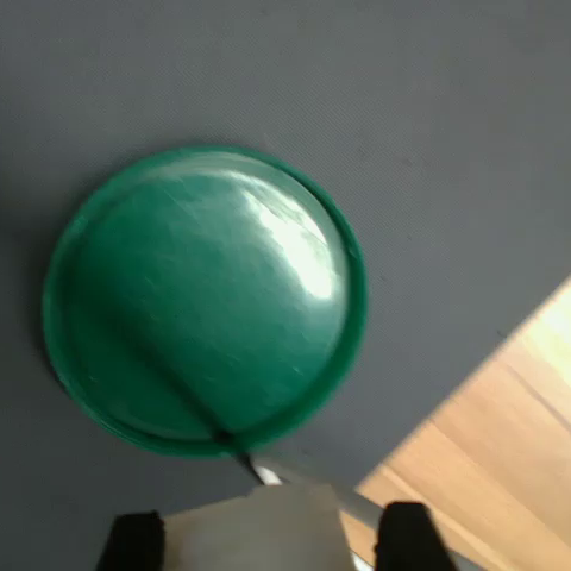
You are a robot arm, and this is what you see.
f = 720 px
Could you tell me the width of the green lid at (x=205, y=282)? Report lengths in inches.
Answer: about 3.4 in
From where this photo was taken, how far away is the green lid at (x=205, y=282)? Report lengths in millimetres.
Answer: about 196 mm
